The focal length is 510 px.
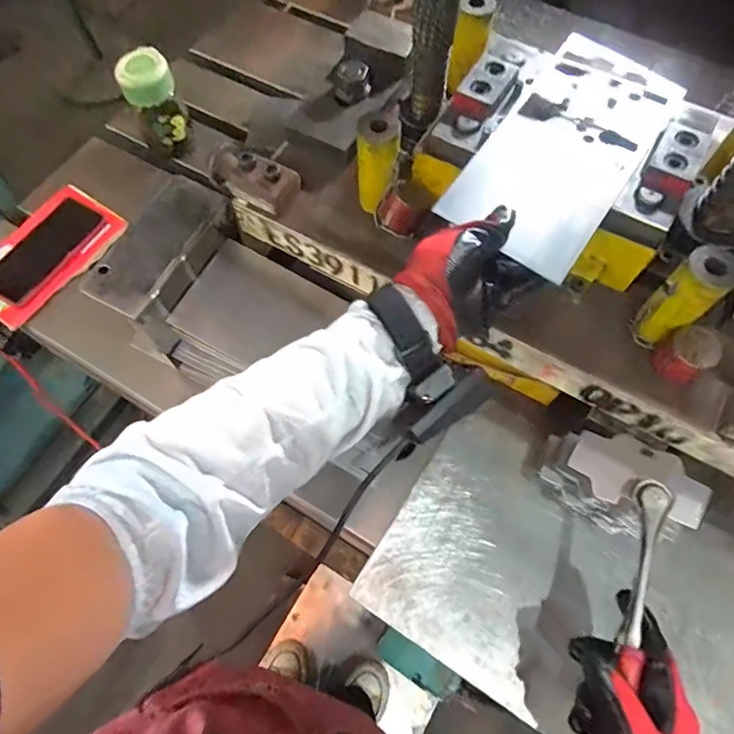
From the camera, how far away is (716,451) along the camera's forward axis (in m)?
0.460

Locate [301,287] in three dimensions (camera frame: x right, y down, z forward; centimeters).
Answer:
(-8.2, -10.1, 65.1)

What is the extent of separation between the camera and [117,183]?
2.453 ft

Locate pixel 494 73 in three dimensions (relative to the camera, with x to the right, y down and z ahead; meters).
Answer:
(0.121, -0.278, 0.489)

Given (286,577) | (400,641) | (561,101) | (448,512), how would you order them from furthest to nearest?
(286,577) → (400,641) → (448,512) → (561,101)

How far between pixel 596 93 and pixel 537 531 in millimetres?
435

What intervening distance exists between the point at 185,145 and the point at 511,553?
0.710 m

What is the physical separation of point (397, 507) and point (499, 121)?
39.2 centimetres

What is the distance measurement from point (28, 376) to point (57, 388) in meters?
0.097

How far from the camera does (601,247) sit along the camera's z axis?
47.1 centimetres

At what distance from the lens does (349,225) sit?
1.765 ft

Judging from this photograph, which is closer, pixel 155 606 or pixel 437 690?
pixel 155 606

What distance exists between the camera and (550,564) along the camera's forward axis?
1.706 ft

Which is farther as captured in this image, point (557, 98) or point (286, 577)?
point (286, 577)

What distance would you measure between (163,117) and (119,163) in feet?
0.335

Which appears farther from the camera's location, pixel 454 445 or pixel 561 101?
pixel 454 445

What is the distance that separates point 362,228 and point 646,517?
0.373 metres

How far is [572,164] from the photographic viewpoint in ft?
1.486

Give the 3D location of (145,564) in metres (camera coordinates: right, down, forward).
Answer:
(-0.109, 0.098, 0.254)

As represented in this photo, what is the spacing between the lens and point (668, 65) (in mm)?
1172

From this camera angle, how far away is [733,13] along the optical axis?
5.535ft

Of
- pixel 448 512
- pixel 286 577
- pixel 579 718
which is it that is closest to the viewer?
pixel 579 718

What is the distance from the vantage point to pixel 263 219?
557 millimetres
